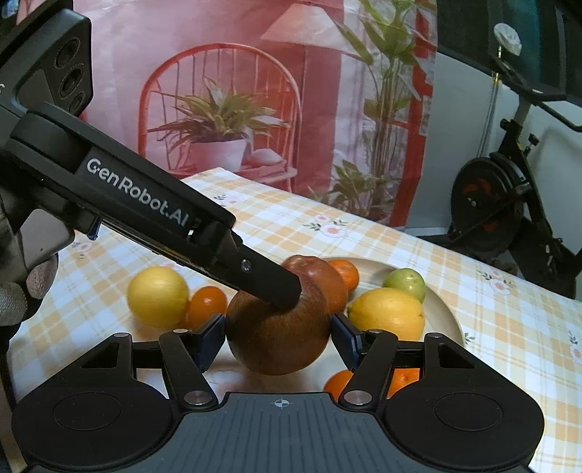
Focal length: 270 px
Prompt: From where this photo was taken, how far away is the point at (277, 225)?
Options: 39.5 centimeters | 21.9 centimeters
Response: 39.5 centimeters

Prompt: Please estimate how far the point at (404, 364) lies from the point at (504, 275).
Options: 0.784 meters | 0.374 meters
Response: 0.374 meters

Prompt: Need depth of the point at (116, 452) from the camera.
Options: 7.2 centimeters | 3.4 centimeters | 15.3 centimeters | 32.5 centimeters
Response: 3.4 centimeters

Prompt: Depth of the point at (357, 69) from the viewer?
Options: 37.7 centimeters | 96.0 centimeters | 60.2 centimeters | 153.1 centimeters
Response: 60.2 centimeters

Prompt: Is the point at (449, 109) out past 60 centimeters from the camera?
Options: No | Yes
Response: Yes

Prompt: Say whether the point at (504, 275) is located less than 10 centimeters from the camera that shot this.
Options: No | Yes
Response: No

